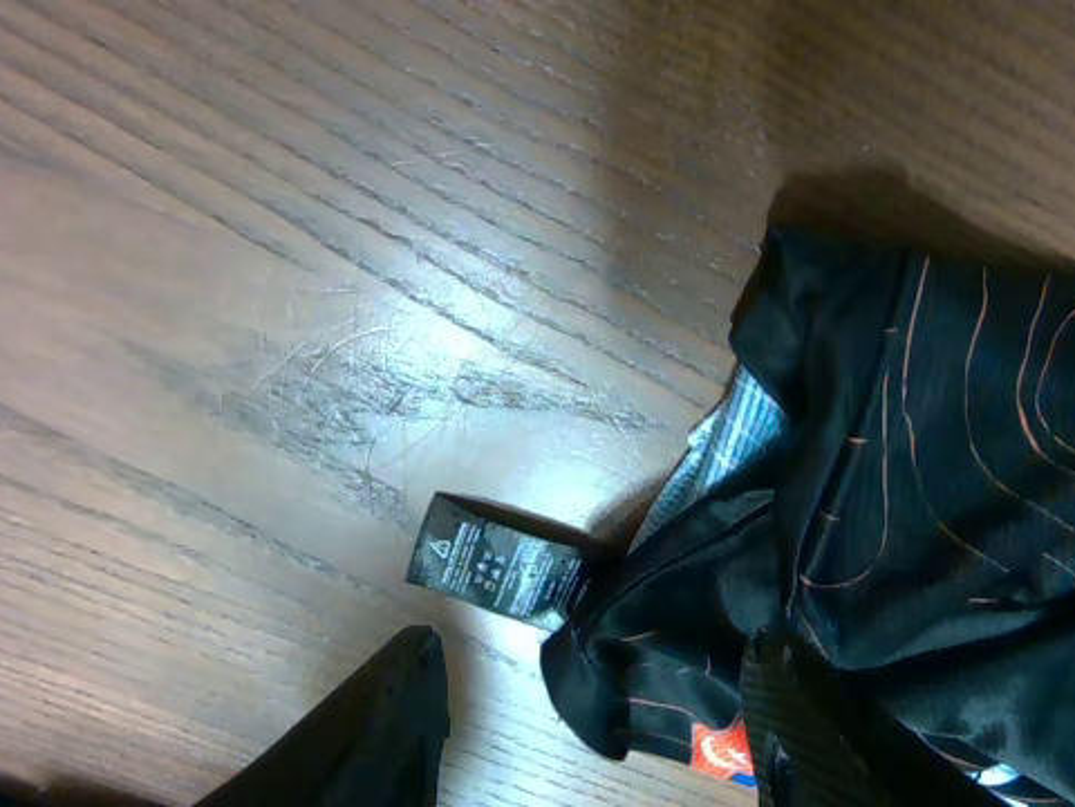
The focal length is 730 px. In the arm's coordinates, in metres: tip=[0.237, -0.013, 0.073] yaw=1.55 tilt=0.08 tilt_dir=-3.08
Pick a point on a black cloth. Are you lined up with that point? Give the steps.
Black cloth: pixel (993, 494)
Going straight down, the gripper lands at: (594, 413)
Offset right in the picture ≈ 0.091 m
Offset up in the picture ≈ -0.012 m
Picture right, in the arm's axes = (cos(yaw), sin(yaw)) = (cos(1.55), sin(1.55)) = (0.021, 1.000)
Picture up, in the arm's axes = (-sin(yaw), cos(yaw)) = (-1.000, 0.021)
Move = offset right · picture right + offset up · picture up = 0.091 · (0.021, 1.000) + (-0.012) · (-1.000, 0.021) = (0.014, 0.091) m
New position = tip + move = (0.237, -0.013) + (0.014, 0.091) = (0.251, 0.078) m
Distance to move = √(0.014² + 0.091²) = 0.092 m
Lined up (within 0.02 m)? 0.092 ≥ 0.02, so no
